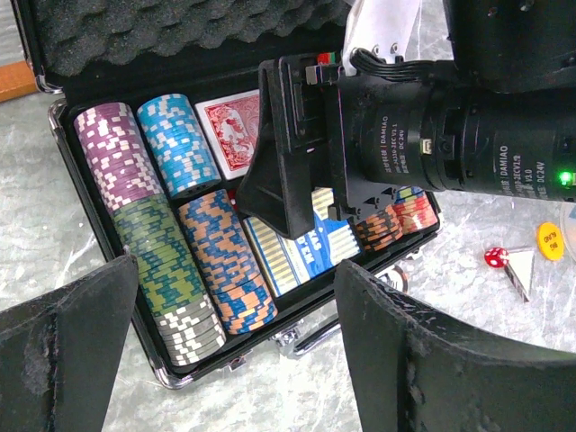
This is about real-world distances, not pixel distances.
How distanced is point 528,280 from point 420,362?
1.604 feet

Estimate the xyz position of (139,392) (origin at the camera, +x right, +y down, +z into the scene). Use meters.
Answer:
(-0.105, 0.125, 0.263)

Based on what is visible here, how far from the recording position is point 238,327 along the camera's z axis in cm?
26.6

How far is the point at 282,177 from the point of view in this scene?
214 mm

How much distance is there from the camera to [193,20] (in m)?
0.263

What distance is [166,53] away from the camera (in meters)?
0.272

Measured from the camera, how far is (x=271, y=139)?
228mm

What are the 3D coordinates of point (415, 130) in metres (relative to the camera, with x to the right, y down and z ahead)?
(0.060, -0.040, 0.191)

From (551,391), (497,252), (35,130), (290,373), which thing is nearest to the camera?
(551,391)

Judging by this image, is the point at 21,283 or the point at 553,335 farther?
the point at 553,335

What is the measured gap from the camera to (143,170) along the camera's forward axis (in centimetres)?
24.7

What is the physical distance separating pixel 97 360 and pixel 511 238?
510 mm

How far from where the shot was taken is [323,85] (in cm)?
20.3

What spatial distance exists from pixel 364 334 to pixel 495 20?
0.367 ft

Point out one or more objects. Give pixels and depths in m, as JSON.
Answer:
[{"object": "yellow disc", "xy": [551, 239], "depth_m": 0.531}, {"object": "small white wedge", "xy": [519, 266], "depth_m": 0.484}]

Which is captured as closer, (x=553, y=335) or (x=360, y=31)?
(x=360, y=31)

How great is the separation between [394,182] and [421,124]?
37 millimetres

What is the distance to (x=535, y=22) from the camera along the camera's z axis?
0.131 m
